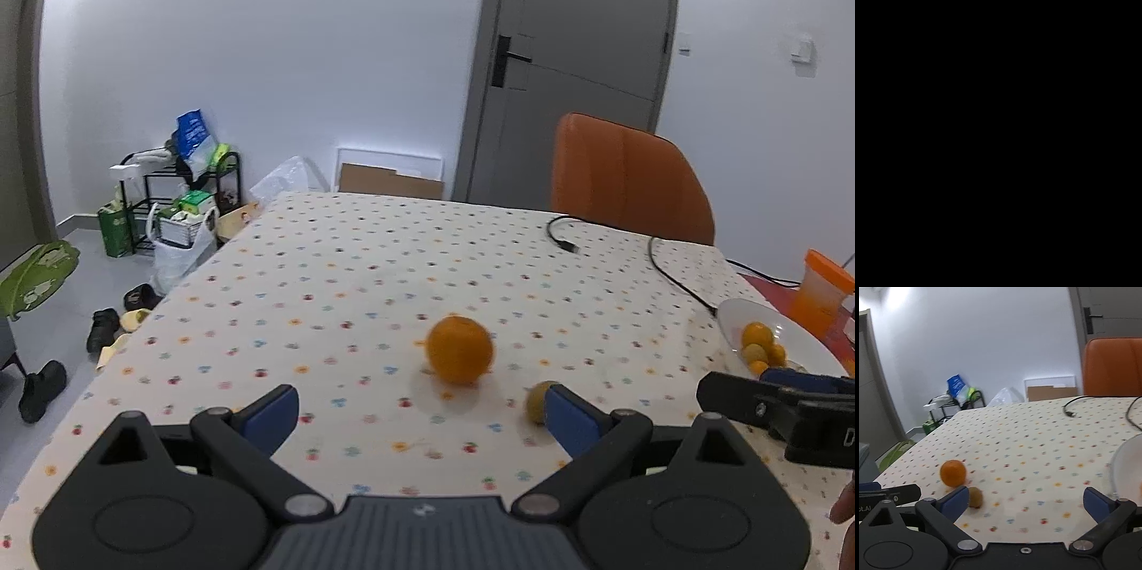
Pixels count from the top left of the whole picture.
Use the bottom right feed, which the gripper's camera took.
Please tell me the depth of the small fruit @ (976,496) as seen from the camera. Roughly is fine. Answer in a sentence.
The z-distance from the camera to the small fruit @ (976,496) is 0.2 m.
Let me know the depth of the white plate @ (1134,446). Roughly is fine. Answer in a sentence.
Seen from the camera, the white plate @ (1134,446) lies at a depth of 0.2 m.
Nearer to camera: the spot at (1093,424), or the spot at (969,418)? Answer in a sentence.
Comparing the spot at (1093,424) and the spot at (969,418), the smaller distance from the camera belongs to the spot at (1093,424).
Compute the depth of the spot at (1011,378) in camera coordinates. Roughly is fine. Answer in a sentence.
The range from the camera to the spot at (1011,378) is 1.8 m.
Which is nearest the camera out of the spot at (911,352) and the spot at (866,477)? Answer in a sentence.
Looking at the spot at (911,352) and the spot at (866,477), the camera sits closer to the spot at (866,477).
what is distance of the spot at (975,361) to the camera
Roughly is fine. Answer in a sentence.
From the lens, the spot at (975,361) is about 1.9 m away.
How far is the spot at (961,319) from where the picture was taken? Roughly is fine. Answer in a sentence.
In camera coordinates, the spot at (961,319) has a depth of 1.7 m.
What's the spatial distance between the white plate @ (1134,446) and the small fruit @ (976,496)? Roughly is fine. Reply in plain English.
Straight-line distance, the white plate @ (1134,446) to the small fruit @ (976,496): 0.2 m.
